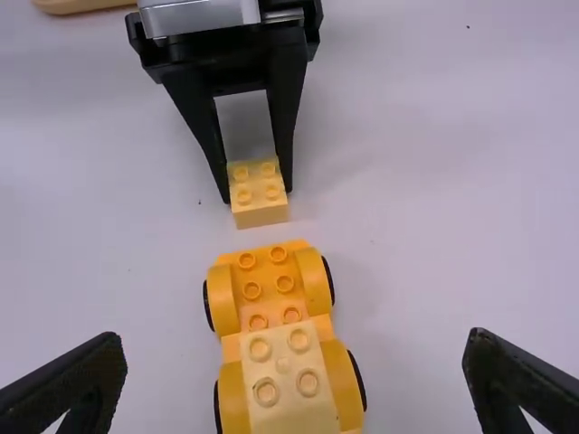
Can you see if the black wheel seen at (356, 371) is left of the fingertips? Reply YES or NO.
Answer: NO.
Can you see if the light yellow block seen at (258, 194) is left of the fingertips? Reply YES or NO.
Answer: YES.
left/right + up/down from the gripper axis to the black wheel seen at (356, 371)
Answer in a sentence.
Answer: The alignment correction needed for the black wheel seen at (356, 371) in gripper coordinates is 0.03m to the right and 0.05m down.
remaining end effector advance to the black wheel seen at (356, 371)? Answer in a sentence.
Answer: Only counting the approach direction, the black wheel seen at (356, 371) is forward of the fingertip plane by 0.04m.
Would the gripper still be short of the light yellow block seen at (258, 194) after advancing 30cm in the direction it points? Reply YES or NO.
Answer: NO.
